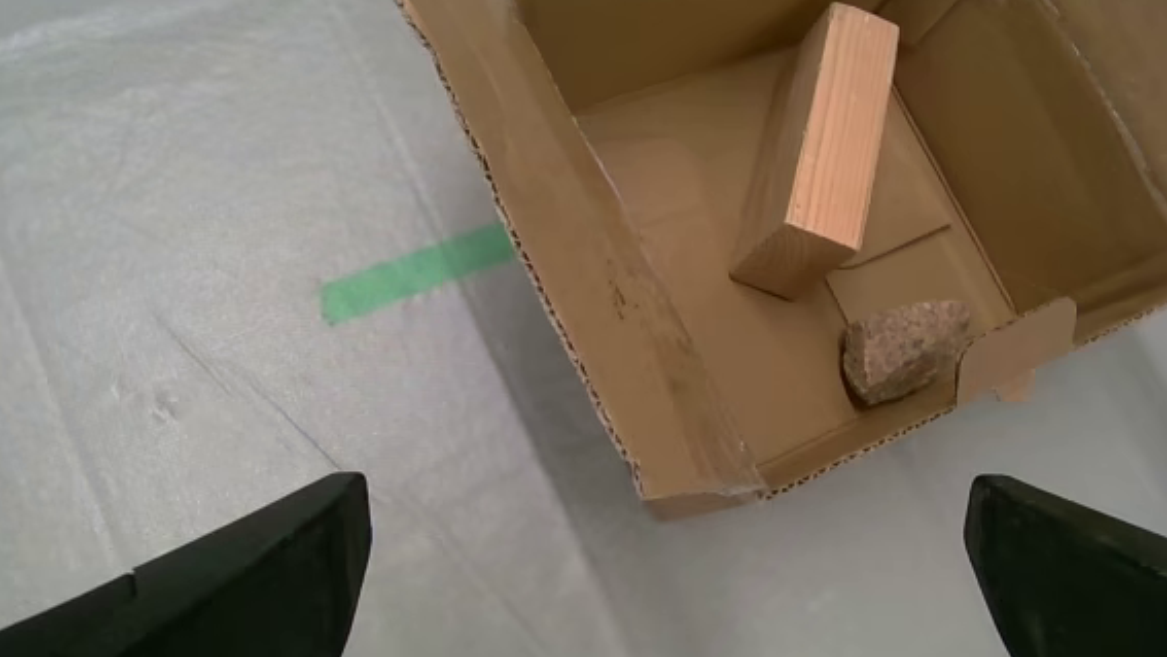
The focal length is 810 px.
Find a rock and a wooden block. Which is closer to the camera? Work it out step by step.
Rock: pixel (896, 349), depth ≈ 38.4 cm
Wooden block: pixel (809, 192), depth ≈ 34.7 cm
Compare the depths: 34.7 < 38.4
Closer to the camera: wooden block
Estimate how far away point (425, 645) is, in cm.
33.0
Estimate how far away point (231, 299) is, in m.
0.346
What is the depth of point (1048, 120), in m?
0.375
